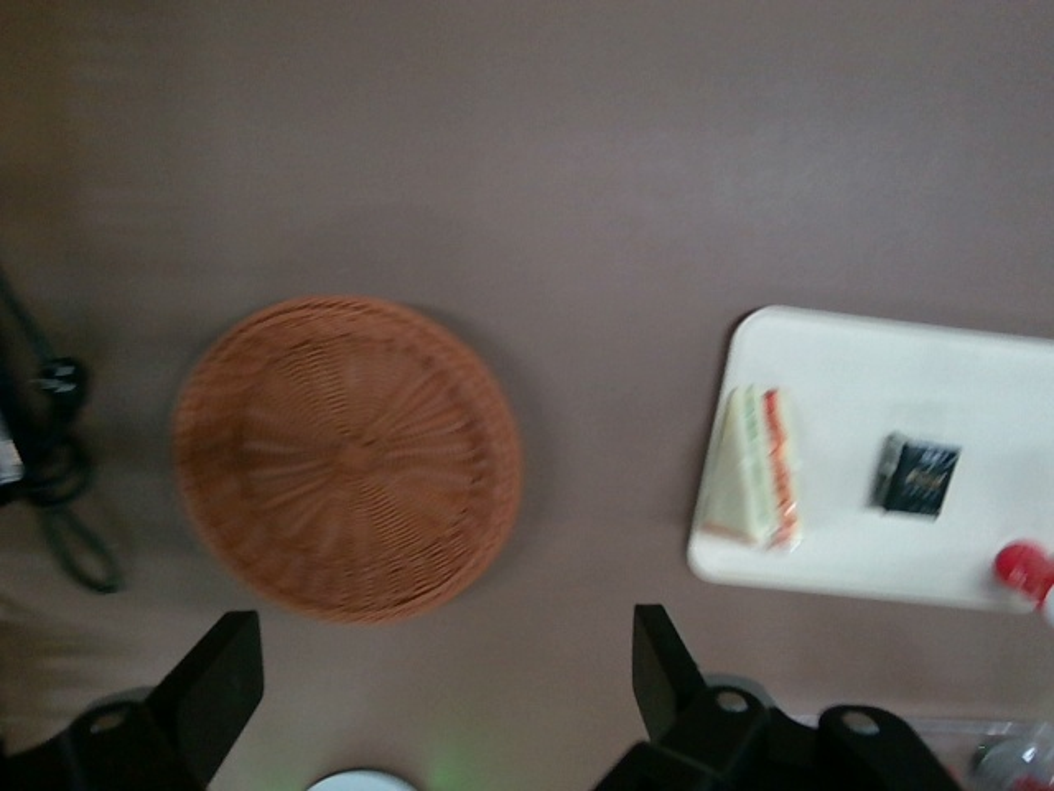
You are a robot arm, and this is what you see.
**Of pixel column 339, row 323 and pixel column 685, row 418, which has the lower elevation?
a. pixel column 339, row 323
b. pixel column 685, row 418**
b. pixel column 685, row 418

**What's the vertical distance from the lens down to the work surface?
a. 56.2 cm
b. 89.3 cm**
a. 56.2 cm

